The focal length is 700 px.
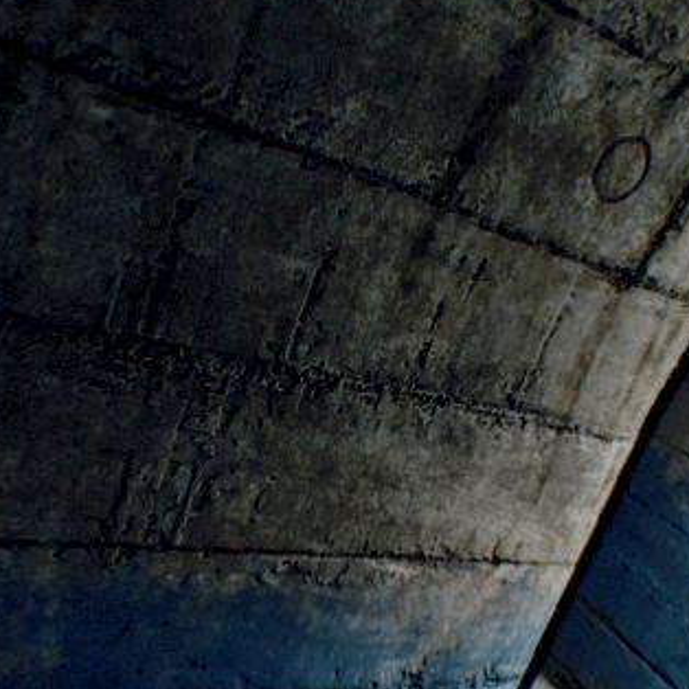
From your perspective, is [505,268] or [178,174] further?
[505,268]

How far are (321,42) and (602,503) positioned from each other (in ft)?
4.02

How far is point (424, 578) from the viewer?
4.77 ft

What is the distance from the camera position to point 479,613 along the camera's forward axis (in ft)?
5.15

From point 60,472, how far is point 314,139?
614mm

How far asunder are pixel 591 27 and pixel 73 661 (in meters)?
1.29

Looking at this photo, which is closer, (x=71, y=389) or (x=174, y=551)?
(x=71, y=389)

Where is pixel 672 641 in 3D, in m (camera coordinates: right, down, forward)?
(1.54, 1.40, 3.31)

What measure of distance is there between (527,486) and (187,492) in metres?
0.74

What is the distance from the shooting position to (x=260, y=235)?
1.03 meters

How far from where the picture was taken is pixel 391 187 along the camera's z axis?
109 centimetres

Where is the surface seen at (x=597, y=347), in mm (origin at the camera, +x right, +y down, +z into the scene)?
(512, 8, 1430)

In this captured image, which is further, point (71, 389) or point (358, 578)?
point (358, 578)

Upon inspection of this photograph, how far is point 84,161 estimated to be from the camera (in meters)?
0.90

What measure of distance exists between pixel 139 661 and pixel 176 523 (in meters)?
0.28

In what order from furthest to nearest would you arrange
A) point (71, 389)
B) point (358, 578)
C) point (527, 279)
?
point (358, 578), point (527, 279), point (71, 389)

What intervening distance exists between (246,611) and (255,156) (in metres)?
0.81

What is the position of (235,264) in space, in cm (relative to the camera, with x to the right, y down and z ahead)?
(-16, -12, 104)

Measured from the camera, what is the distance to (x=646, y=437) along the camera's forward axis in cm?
162

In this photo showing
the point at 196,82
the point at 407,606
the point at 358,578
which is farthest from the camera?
the point at 407,606

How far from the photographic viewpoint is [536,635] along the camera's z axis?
171 cm

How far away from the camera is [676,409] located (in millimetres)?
3527

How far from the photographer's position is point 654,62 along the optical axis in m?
1.12
